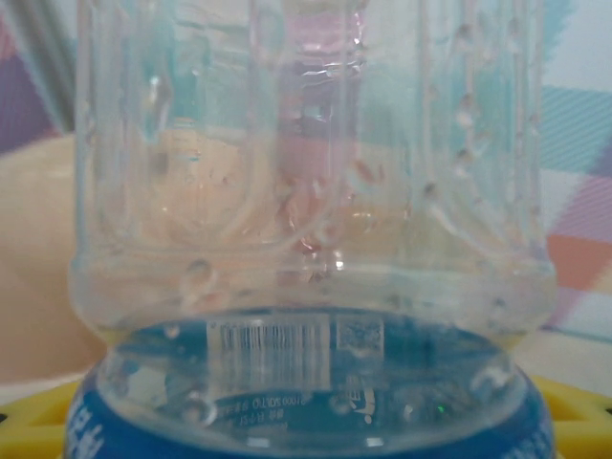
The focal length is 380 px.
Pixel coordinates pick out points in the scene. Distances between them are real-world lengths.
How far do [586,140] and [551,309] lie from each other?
0.272 metres

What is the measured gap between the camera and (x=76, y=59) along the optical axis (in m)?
0.428

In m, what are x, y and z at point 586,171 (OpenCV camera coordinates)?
(0.306, -0.063, 0.397)

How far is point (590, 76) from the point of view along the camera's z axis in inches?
13.29

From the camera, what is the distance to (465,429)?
6.0 centimetres

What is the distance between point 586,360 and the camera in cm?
51.5

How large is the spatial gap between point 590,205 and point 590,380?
0.807 feet

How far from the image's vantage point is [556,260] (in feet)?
1.583

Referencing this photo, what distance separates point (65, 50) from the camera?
1.376 ft

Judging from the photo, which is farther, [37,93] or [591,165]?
[37,93]

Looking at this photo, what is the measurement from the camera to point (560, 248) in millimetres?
468

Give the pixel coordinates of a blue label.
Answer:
(306, 421)

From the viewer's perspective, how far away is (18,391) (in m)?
0.177

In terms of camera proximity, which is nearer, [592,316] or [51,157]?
[51,157]

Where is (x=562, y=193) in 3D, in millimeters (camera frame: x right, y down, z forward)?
(296, -42, 420)

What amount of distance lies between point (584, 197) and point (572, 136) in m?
0.083

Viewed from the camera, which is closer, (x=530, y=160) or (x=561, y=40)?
(x=561, y=40)

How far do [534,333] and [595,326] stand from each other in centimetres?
9.0
